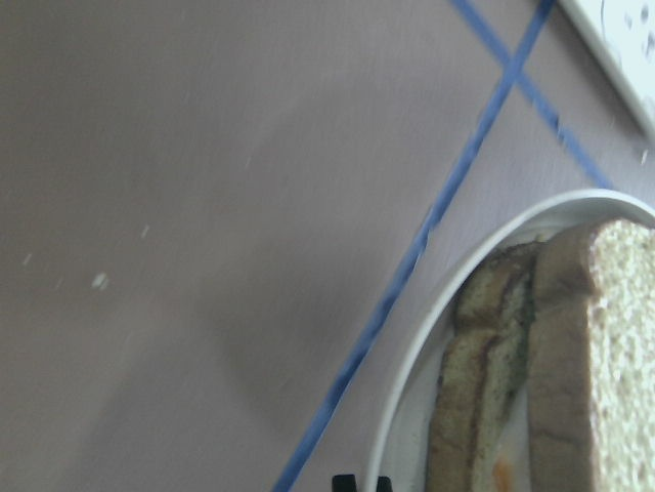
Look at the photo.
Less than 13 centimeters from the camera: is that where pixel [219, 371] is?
No.

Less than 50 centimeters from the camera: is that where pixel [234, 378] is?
Yes.

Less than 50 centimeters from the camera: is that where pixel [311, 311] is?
Yes.

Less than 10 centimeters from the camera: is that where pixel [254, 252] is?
No.

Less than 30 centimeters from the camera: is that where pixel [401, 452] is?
Yes.

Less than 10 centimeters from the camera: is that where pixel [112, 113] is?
No.

